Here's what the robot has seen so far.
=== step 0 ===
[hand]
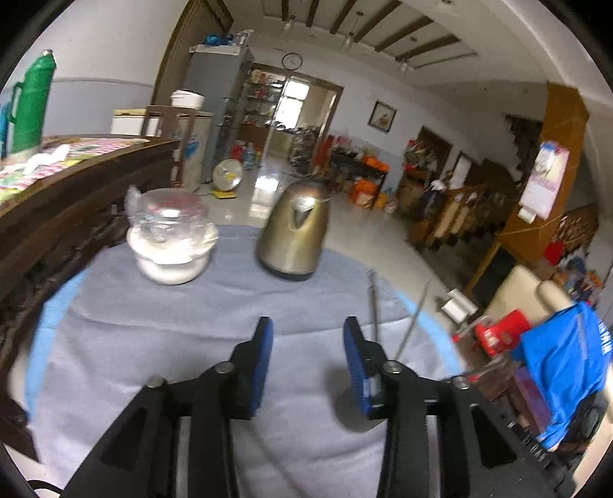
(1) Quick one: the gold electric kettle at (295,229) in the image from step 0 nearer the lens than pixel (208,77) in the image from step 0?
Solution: yes
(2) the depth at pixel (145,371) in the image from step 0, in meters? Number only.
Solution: 0.25
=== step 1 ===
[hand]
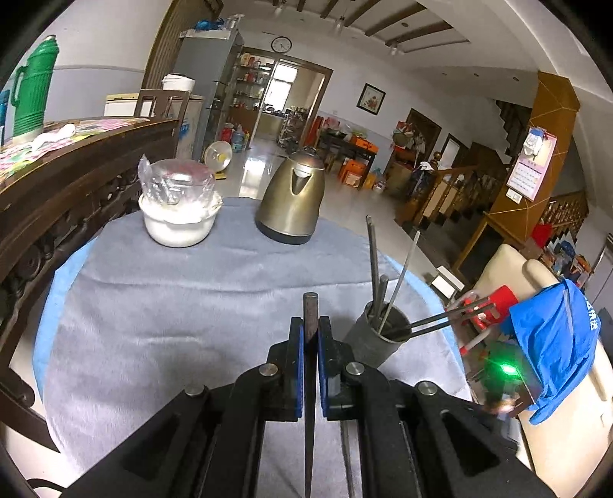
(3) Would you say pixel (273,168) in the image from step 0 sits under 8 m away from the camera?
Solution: yes
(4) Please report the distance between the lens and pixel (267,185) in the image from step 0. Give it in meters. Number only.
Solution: 3.31
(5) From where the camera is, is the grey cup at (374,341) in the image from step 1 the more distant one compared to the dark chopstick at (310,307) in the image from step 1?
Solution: yes
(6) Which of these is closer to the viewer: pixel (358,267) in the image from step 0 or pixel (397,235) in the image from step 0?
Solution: pixel (358,267) in the image from step 0
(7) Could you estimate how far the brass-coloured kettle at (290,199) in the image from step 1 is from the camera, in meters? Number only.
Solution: 0.52
